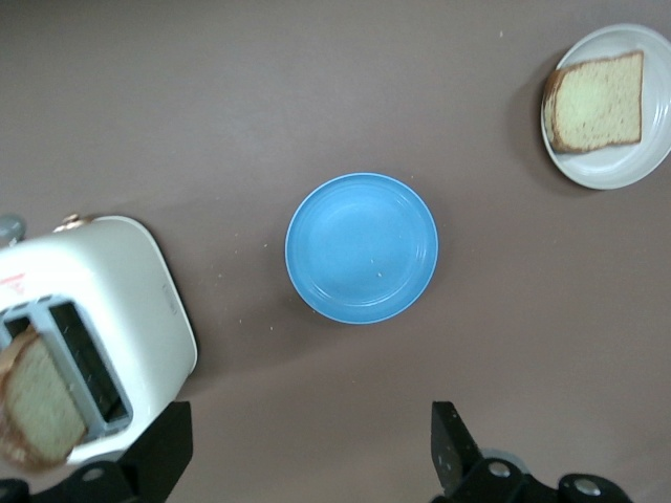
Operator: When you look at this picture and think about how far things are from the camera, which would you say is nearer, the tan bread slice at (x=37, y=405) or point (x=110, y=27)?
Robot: The tan bread slice at (x=37, y=405), I think.
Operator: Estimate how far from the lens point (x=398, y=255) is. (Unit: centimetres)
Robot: Roughly 54.8 cm.
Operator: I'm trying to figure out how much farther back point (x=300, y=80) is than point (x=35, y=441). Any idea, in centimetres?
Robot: Depth difference is 16.9 cm.
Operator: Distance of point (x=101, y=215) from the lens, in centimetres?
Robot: Close to 50.6 cm.
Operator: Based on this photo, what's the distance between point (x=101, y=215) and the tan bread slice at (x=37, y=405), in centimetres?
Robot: Looks like 24.5 cm.
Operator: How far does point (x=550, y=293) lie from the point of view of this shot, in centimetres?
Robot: It's roughly 58.9 cm from the lens.
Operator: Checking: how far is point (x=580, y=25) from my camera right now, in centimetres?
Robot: Roughly 51.4 cm from the viewpoint.
